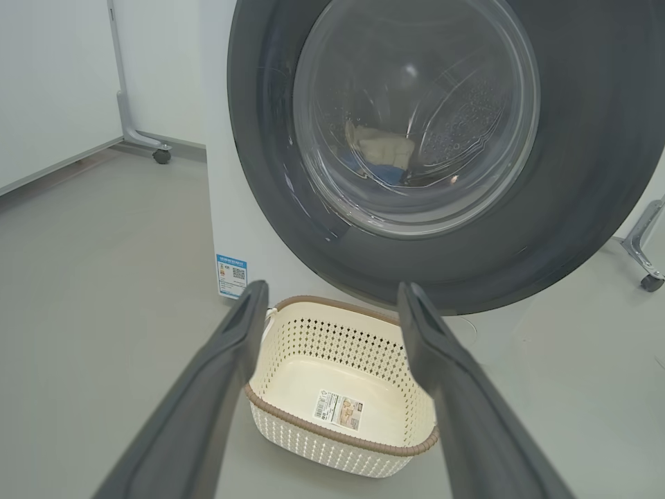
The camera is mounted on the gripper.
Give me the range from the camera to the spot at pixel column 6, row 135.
0.911 metres from the camera.
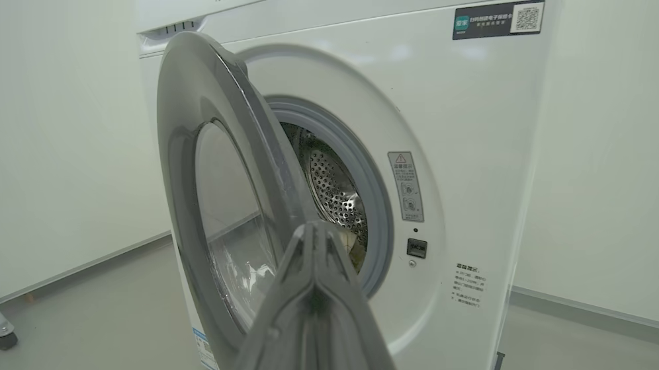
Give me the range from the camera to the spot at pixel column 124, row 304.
1.028 metres from the camera.
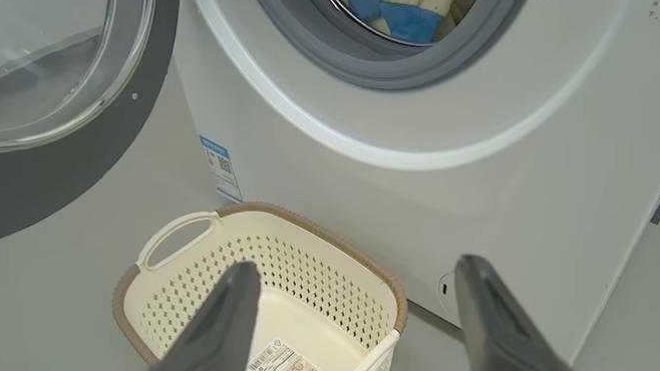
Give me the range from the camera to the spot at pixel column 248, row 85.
0.603 metres from the camera.
